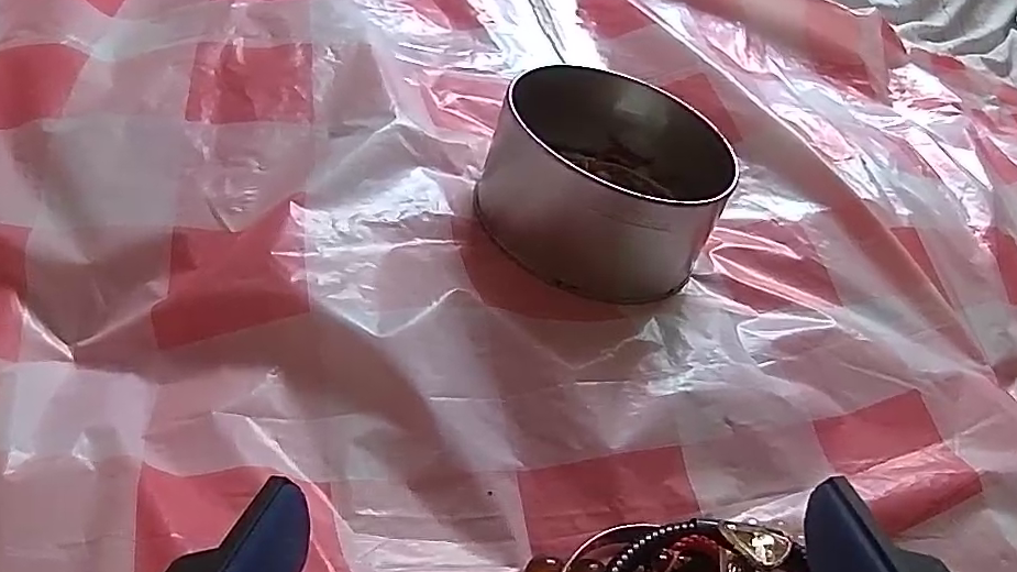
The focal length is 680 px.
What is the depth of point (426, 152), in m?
0.273
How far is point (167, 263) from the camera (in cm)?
20.7
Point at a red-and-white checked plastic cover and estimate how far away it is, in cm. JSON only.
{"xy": [119, 246], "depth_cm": 20.2}
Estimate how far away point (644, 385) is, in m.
0.225
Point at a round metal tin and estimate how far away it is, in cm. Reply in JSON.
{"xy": [603, 186], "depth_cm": 22.1}
